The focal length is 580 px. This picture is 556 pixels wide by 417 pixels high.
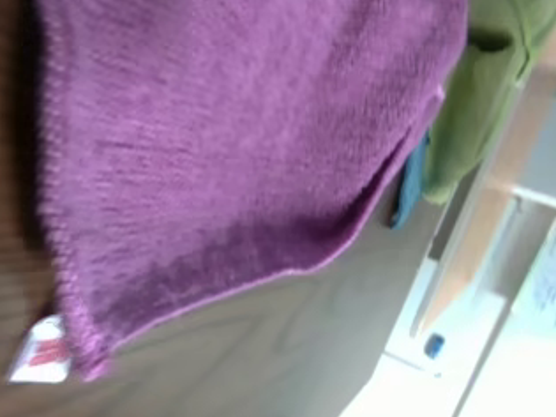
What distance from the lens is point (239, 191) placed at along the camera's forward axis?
225mm

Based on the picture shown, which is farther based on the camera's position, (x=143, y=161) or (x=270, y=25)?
(x=270, y=25)

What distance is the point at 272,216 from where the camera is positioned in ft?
0.842

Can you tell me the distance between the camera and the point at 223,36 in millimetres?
178

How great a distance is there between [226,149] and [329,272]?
230 mm

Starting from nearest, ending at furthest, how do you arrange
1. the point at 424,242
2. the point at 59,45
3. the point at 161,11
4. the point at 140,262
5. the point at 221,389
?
the point at 59,45, the point at 161,11, the point at 140,262, the point at 221,389, the point at 424,242

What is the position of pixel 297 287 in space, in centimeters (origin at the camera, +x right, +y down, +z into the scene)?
(1.1, 4.9, 36.3)

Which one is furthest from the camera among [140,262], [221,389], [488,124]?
[488,124]

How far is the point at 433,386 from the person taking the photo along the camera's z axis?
11.110 ft

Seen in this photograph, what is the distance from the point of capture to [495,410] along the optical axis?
3307mm

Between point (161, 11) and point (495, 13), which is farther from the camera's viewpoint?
point (495, 13)

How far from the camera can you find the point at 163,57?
0.509ft

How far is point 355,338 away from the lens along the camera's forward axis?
633 millimetres

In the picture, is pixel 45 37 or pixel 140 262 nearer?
pixel 45 37

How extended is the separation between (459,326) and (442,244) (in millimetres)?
2398

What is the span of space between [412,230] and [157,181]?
1.777ft

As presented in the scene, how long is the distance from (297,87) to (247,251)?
6.9 centimetres

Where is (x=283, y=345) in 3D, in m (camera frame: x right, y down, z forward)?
(0.003, 0.092, 0.386)

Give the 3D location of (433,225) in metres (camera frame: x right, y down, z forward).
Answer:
(0.208, 0.024, 0.822)

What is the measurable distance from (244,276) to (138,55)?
105 mm

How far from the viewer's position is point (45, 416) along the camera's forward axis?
16.8 cm

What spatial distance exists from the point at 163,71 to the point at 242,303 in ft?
0.510

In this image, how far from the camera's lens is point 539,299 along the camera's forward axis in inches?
130.76
